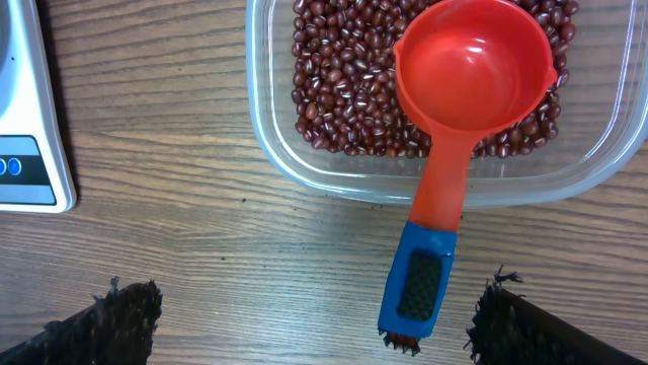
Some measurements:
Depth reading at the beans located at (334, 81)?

0.175 meters.

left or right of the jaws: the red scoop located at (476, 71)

Right.

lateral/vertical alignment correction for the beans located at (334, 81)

0.006 meters right, 0.047 meters up.

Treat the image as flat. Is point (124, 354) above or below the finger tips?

Below.

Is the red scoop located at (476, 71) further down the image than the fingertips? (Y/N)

N.

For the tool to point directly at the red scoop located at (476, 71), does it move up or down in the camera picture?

Up.

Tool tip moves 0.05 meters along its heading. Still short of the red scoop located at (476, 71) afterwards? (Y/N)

Y.

